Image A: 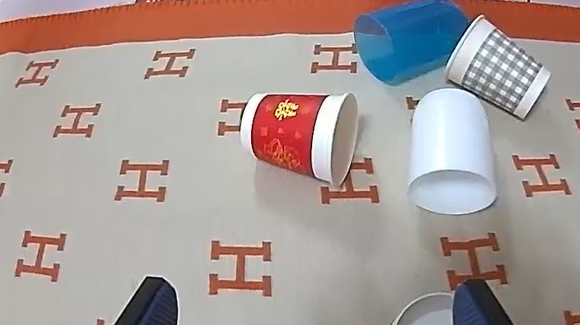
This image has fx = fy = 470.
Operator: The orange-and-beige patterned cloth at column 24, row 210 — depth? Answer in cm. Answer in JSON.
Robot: {"estimate_cm": 37.1}
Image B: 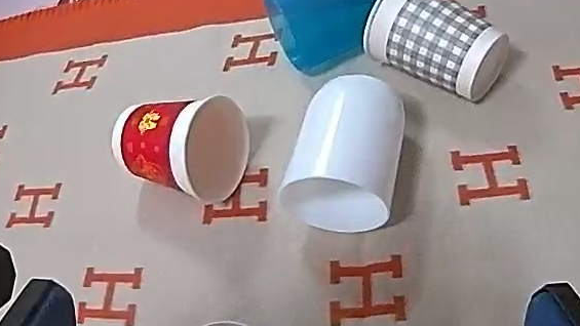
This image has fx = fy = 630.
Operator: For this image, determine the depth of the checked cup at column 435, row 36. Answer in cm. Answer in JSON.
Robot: {"estimate_cm": 42.8}
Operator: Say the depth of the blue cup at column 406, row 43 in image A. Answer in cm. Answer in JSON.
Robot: {"estimate_cm": 42.7}
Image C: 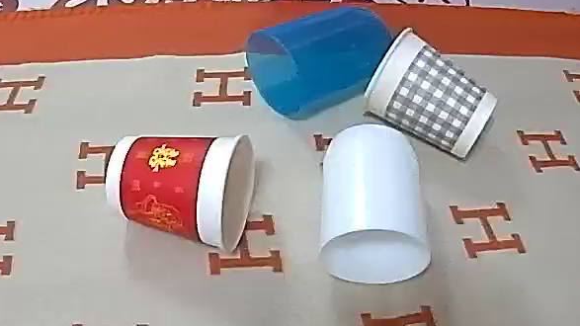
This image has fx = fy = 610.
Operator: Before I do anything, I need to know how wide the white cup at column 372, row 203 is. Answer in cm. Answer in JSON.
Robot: {"estimate_cm": 6.3}
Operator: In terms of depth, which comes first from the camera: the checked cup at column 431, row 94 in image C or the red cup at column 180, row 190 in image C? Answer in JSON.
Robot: {"estimate": "red cup"}
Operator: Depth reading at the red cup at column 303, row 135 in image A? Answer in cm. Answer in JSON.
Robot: {"estimate_cm": 34.8}
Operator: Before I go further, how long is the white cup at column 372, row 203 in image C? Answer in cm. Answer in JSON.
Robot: {"estimate_cm": 10.5}
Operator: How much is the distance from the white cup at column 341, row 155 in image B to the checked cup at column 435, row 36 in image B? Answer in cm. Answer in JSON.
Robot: {"estimate_cm": 11.8}
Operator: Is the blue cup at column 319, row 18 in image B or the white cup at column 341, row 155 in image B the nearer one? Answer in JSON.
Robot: {"estimate": "white cup"}
